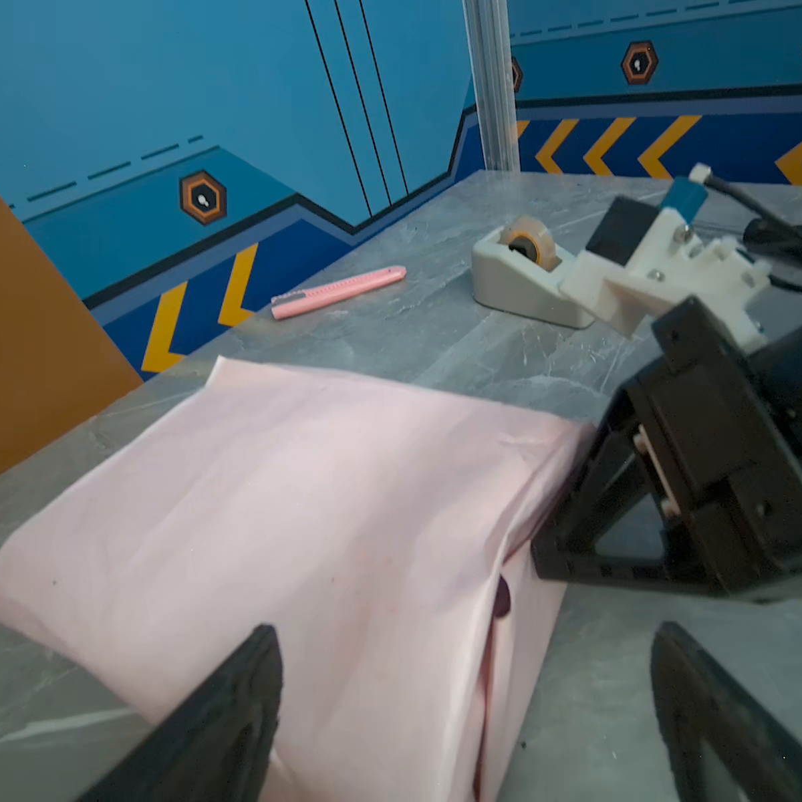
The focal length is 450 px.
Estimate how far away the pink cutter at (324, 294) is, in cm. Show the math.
Real span ~ 14.0 cm
Edges: (271, 310), (406, 272)
Span in pixels = sqrt((406 - 271)**2 + (310 - 272)**2) = 140 px
Depth = focal length * real span / span in pixels = 450 * 14.0 / 140 = 45.0 cm
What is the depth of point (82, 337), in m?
0.396
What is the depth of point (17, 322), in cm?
36.1
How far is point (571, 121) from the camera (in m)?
0.656
